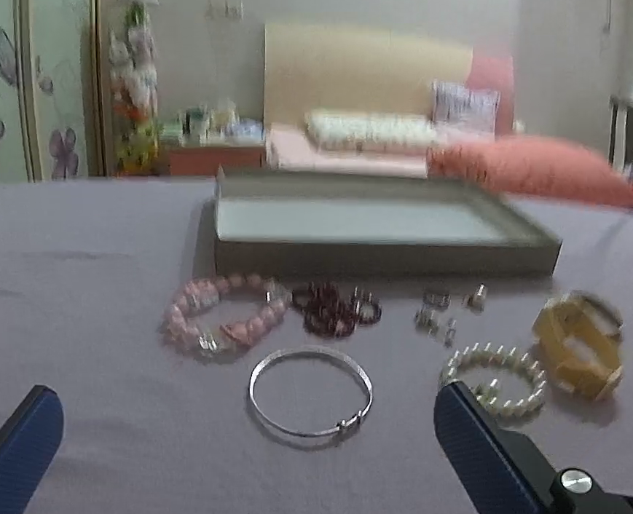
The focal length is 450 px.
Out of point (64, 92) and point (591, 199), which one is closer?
point (591, 199)

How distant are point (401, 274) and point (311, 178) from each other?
0.686 feet

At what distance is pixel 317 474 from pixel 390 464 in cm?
3.7

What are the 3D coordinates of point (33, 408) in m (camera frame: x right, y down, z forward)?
(-0.062, 0.034, 0.081)

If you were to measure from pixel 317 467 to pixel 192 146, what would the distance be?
1971 millimetres

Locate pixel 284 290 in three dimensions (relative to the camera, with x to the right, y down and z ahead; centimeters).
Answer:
(-2.3, 2.4, 32.4)

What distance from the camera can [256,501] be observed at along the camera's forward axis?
0.173m

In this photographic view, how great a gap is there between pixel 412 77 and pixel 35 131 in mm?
1868

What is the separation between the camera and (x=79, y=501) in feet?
0.504

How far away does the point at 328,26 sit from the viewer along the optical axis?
6.935ft

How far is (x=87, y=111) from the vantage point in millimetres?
1941

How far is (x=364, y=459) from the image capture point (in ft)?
0.662

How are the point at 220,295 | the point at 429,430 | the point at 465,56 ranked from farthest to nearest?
the point at 465,56, the point at 220,295, the point at 429,430

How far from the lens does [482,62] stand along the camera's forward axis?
2.290 meters

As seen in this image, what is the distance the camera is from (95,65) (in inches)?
76.11

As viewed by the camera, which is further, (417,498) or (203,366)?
(203,366)

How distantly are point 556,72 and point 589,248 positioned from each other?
2.594 meters

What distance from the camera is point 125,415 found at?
0.206m

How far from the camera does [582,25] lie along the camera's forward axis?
2.321 m

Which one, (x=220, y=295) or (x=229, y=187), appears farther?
(x=229, y=187)

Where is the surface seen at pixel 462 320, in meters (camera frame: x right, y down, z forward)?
(0.111, 0.047, 0.323)

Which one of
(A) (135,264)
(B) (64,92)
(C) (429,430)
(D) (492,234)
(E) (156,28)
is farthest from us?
(E) (156,28)

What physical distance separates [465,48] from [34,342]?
8.455ft
